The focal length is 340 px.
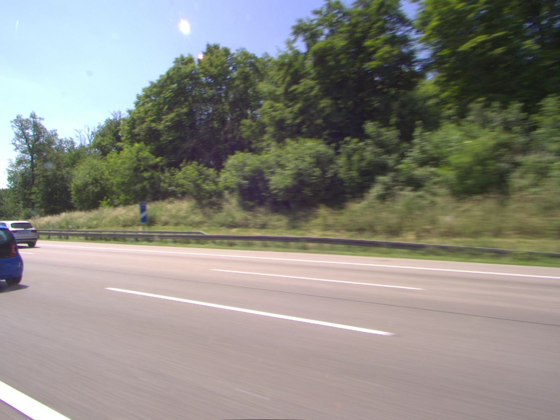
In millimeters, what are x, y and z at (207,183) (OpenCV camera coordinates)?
(-6016, -2068, 28256)

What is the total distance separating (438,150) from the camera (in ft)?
67.8

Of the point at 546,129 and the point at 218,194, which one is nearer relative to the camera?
the point at 546,129

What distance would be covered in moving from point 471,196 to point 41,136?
8343 cm

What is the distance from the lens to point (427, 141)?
2159cm

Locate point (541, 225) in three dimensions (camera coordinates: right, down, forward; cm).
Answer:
(1167, 67, 1600)

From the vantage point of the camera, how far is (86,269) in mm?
10837

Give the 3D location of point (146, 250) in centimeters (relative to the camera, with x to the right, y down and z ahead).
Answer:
(-738, 214, 1860)

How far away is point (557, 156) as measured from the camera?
18670 millimetres

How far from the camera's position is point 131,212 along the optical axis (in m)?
30.9

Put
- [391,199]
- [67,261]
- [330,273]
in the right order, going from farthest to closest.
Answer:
[391,199]
[67,261]
[330,273]

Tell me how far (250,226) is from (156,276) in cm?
1449

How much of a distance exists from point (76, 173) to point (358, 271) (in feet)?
178

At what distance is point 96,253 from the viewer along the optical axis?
54.7 ft

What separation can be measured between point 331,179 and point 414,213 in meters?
6.16

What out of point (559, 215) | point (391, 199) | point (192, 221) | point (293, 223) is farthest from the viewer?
point (192, 221)

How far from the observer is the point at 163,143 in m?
37.1

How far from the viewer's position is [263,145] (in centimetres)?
3008

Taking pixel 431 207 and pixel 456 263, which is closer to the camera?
pixel 456 263

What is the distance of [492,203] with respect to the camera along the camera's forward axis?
17.5 meters

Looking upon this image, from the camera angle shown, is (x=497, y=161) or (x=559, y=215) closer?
(x=559, y=215)

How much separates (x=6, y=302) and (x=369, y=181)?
2024cm

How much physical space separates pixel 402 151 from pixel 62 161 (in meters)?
63.5
